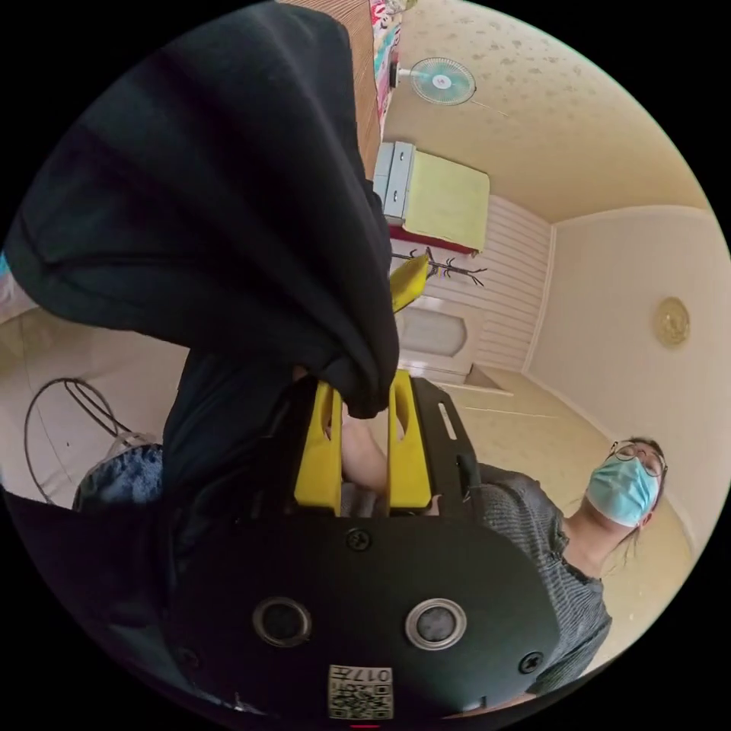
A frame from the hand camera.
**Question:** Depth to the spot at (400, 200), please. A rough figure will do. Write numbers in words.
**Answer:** One hundred seventy centimetres

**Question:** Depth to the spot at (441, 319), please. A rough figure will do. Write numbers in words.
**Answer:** Two hundred sixty-eight centimetres

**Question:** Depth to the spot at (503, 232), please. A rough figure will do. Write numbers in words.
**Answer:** Two hundred fifteen centimetres

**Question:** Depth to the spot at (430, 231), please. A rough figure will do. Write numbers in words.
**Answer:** One hundred ninety-five centimetres

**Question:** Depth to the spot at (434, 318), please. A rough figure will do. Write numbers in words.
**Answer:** Two hundred sixty-eight centimetres

